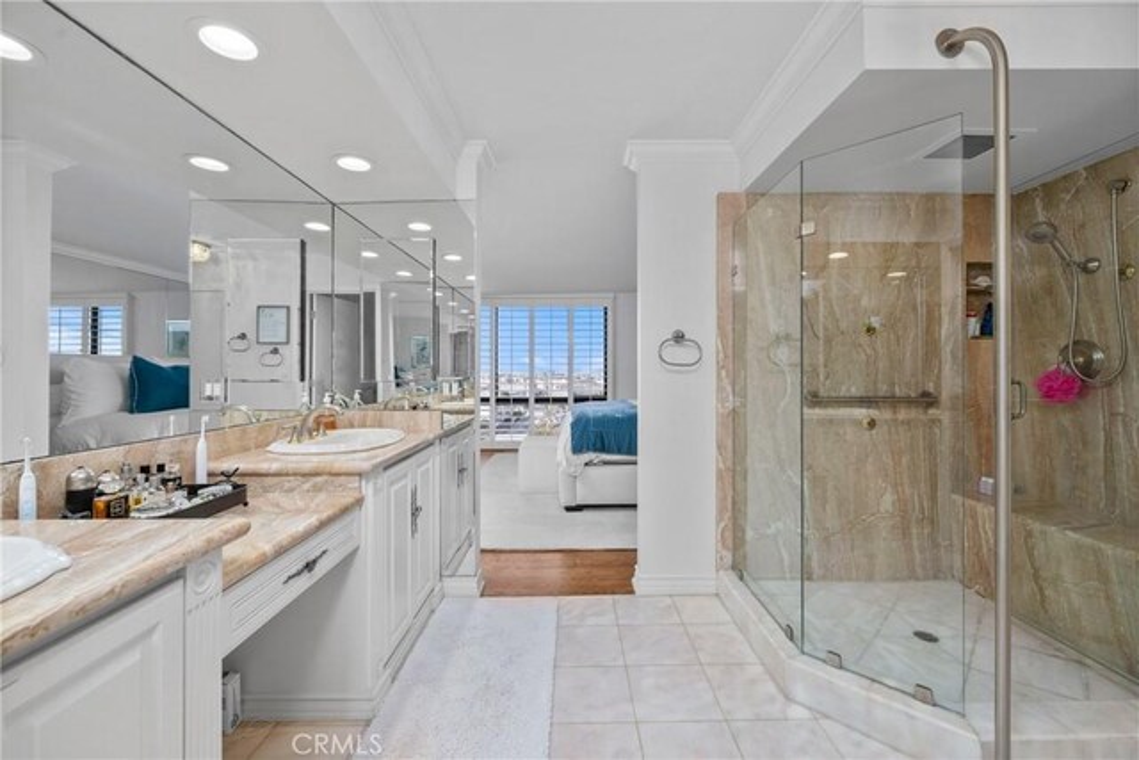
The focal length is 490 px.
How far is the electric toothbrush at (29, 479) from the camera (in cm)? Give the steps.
Edge pixels: (29, 438), (27, 521)
Physical span across the view ≈ 18.3 cm
Span in the image = √((29 − 27)² + (521 − 438)²) = 83 px
Depth = focal length × physical span ÷ span in the image = 490 × 18.3 ÷ 83 = 108.0 cm
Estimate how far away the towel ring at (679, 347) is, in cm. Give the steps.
Edge pixels: (656, 351), (703, 351)
Physical span across the view ≈ 25.8 cm
Span in the image = 703 − 656 = 47 px
Depth = focal length × physical span ÷ span in the image = 490 × 25.8 ÷ 47 = 269.0 cm
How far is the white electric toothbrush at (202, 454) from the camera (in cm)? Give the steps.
Edge pixels: (201, 415), (201, 484)
Physical span across the view ≈ 21.3 cm
Span in the image = 484 − 415 = 69 px
Depth = focal length × physical span ÷ span in the image = 490 × 21.3 ÷ 69 = 151.3 cm
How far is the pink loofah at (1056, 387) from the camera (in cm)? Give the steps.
Edge pixels: (1034, 385), (1084, 385)
Physical span across the view ≈ 24.7 cm
Span in the image = 1084 − 1034 = 50 px
Depth = focal length × physical span ÷ span in the image = 490 × 24.7 ÷ 50 = 242.1 cm
